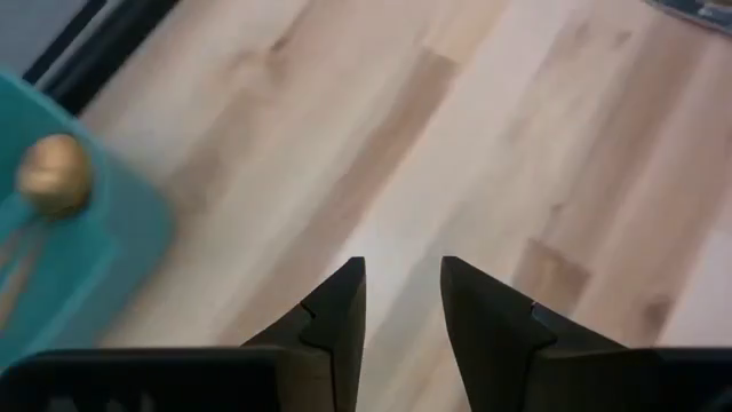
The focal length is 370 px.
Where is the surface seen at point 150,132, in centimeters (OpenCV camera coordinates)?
(-15.9, -5.6, 26.7)

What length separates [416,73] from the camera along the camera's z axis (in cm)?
25.9

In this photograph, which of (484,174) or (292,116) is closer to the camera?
(484,174)

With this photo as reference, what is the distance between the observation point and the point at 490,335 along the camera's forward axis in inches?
2.86

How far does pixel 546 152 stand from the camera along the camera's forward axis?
0.23 m

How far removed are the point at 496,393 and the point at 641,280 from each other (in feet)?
0.62

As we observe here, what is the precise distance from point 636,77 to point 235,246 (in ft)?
0.93

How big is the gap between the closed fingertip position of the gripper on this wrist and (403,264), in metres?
0.12

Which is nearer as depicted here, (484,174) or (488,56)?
(484,174)

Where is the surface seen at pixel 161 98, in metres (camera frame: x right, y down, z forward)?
(-0.155, -0.082, 0.274)

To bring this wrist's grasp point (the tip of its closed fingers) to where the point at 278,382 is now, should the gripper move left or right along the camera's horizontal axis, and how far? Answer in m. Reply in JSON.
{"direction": "left", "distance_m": 0.019}

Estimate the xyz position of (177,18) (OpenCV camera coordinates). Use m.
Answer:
(-0.153, -0.152, 0.293)

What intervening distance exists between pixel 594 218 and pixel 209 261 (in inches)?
9.39

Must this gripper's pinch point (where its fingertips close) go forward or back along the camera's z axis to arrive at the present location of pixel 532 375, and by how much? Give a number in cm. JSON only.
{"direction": "back", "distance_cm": 5.1}

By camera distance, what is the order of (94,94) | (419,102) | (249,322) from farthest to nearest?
1. (94,94)
2. (419,102)
3. (249,322)

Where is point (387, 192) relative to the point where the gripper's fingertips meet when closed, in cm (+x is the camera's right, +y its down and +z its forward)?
(0.1, -3.0, 12.8)

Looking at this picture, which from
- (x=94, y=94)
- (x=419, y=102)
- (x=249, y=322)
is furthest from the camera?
(x=94, y=94)

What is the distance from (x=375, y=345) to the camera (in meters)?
0.21

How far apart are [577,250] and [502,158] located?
0.07m

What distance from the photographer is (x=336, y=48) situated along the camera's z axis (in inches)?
10.66

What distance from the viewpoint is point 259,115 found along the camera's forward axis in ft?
0.86

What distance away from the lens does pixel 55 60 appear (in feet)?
0.93

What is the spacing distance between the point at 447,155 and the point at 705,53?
0.18m

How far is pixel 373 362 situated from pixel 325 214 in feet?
0.30

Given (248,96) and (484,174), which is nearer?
(484,174)

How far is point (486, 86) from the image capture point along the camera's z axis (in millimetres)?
251

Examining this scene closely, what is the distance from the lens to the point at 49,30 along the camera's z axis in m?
0.30
